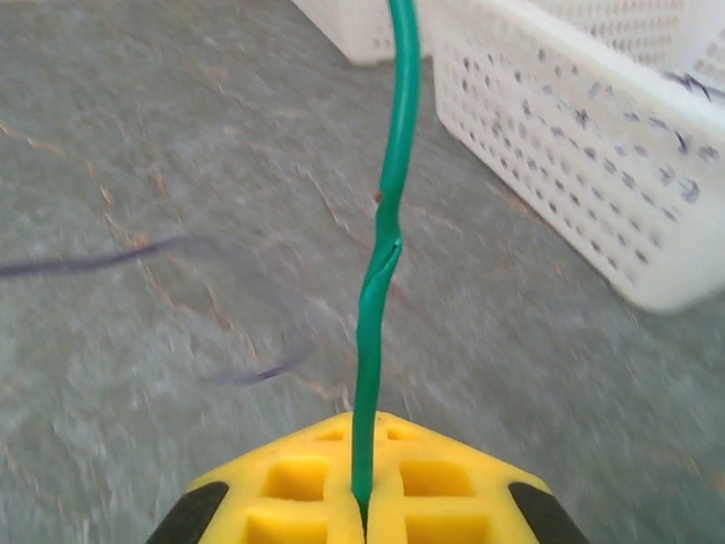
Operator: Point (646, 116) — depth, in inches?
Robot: 5.7 inches
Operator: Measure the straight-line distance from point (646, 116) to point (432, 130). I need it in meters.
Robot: 0.176 meters
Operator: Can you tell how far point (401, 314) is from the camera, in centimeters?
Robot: 20.1 centimeters
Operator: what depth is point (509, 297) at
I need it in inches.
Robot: 8.4 inches
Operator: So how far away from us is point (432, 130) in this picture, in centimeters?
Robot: 31.0 centimeters
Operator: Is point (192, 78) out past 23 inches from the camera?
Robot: no
